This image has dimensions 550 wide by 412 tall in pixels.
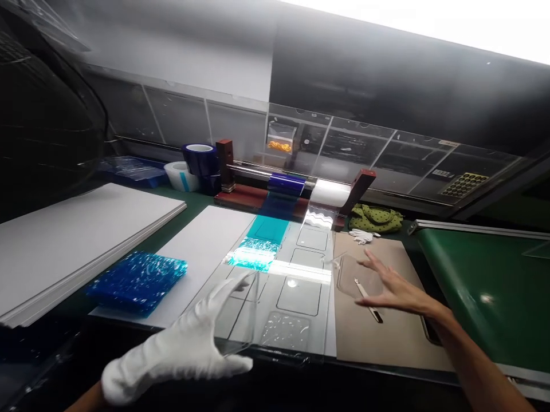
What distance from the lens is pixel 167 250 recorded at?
162.5 cm

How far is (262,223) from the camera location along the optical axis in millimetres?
703

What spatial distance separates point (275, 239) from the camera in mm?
663

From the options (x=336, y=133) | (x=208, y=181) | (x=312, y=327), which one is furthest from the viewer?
(x=208, y=181)

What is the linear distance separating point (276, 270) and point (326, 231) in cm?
28.9

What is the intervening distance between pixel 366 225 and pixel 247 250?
1.636 feet

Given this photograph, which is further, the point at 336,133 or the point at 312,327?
the point at 336,133

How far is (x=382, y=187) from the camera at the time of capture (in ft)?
2.366

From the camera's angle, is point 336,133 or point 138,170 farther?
point 138,170

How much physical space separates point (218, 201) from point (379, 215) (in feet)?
2.374

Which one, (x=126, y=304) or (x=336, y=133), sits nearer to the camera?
(x=126, y=304)

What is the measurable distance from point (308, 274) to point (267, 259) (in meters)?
0.147

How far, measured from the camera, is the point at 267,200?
732 millimetres

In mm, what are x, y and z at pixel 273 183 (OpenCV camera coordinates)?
(-1, -114, 677)

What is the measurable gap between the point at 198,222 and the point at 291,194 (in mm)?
1177

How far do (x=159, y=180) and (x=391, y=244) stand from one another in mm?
1102

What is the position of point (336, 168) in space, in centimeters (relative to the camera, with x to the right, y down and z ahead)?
(29.0, -23.1, 79.5)

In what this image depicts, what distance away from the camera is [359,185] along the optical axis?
0.590 m

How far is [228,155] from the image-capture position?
0.666 m

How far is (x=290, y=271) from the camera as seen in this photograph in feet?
1.854

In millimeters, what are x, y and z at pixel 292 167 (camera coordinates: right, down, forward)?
(79, -226, 778)

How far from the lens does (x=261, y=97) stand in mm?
592

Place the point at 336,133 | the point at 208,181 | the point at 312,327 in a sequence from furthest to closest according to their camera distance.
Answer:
the point at 208,181
the point at 336,133
the point at 312,327
